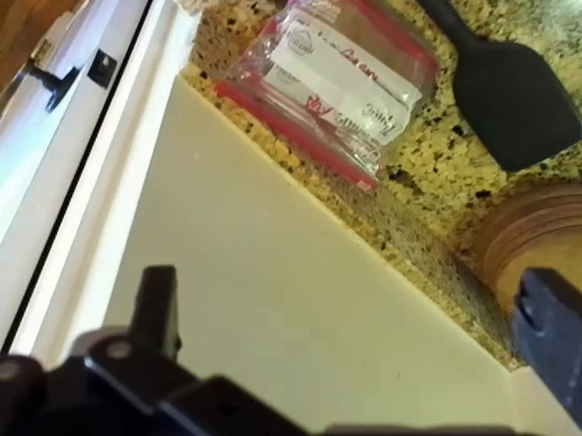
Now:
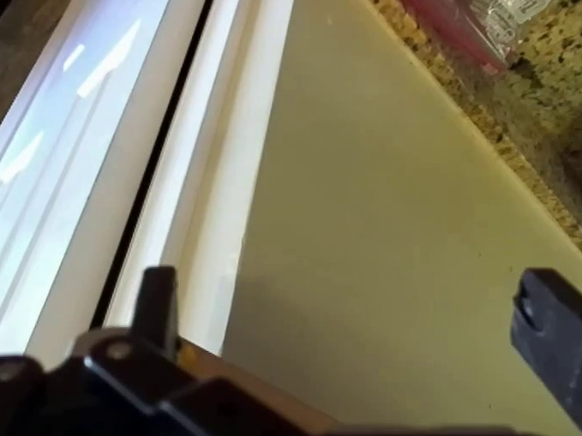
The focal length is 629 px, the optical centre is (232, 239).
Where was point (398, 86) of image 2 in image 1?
[273, 208]
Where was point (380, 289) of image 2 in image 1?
hidden
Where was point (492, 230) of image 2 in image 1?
[378, 338]
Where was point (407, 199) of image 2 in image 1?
[280, 319]
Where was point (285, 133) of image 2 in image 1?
[140, 271]
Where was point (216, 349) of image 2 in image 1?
out of view
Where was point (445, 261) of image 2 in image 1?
[323, 377]
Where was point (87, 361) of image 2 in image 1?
on the gripper
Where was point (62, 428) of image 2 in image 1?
on the gripper
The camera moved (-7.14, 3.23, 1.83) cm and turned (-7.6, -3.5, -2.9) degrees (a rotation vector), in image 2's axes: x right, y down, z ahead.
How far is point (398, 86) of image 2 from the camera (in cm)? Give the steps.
In image 1: (273, 208)
Lens distortion: small
With the camera's turn undone = (273, 208) rotated by (7.6, 3.5, 2.9) degrees = (316, 126)
Parallax in x = 316 − 398 = -82 px
Pixels from centre = 316 − 232 = 84 px
Depth = (focal length × move right − pixels from centre × move ahead) / parallax = (629 × (-7.14) − 84 × 1.83) / (-82) = (-4491.06 − 153.72) / (-82) = -4644.78 / (-82) = 56.6 cm
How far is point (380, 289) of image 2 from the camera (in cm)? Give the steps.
In image 1: hidden, so can't triangulate
Depth ≈ 44.0 cm
